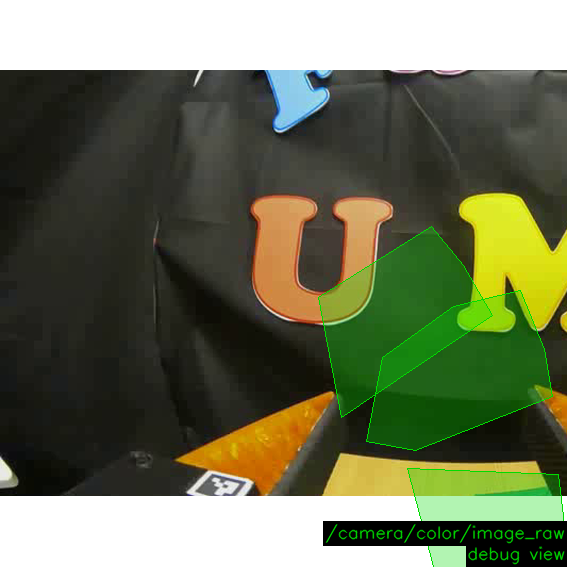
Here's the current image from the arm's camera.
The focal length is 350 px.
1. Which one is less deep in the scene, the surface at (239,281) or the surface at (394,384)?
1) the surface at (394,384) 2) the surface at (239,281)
1)
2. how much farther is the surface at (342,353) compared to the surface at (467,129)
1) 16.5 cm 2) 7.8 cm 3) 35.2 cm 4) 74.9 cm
1)
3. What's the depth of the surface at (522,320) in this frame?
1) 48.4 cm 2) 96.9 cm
1)
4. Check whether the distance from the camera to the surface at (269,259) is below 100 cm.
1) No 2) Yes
2)
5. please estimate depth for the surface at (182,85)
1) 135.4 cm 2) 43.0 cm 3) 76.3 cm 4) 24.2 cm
3)
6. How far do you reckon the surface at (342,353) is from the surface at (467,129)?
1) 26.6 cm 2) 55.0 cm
2)
